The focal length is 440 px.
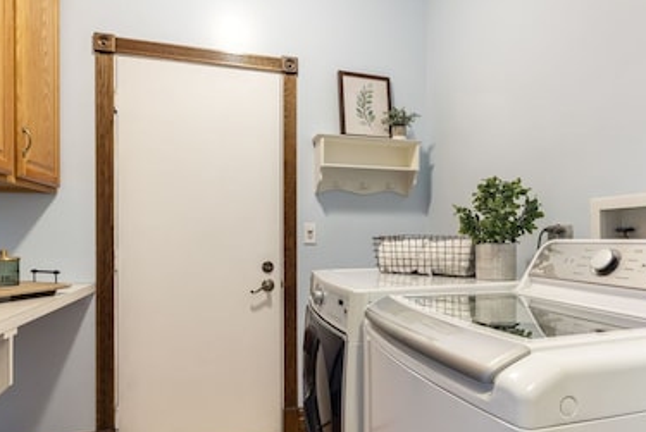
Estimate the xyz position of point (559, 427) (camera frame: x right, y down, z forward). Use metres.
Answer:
(0.30, 0.27, 0.51)

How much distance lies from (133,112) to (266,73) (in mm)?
704

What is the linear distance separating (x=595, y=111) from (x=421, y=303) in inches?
35.8

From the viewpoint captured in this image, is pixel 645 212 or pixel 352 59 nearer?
pixel 645 212

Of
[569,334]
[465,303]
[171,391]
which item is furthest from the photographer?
[171,391]

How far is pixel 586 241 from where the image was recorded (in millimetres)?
1114

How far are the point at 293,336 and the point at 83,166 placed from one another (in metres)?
1.35

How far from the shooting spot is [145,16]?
2.40m

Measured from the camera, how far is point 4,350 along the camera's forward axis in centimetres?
148

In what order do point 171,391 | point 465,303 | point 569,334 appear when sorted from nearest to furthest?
point 569,334 → point 465,303 → point 171,391

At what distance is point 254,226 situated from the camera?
244 cm

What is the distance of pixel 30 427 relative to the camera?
2.18 metres

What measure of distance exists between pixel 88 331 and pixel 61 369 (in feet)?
0.70

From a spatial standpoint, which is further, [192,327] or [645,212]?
[192,327]

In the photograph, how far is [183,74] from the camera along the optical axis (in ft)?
7.90

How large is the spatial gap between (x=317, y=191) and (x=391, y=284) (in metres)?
1.25

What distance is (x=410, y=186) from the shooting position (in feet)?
8.54

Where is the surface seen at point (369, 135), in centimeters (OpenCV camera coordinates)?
(28, -46, 254)

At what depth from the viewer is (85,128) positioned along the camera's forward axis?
2302 millimetres

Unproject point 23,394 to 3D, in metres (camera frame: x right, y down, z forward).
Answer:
(-1.39, 0.85, 2.19)

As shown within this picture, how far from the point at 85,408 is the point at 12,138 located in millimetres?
1307

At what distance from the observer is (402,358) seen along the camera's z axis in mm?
838

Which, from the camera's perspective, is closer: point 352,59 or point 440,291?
point 440,291
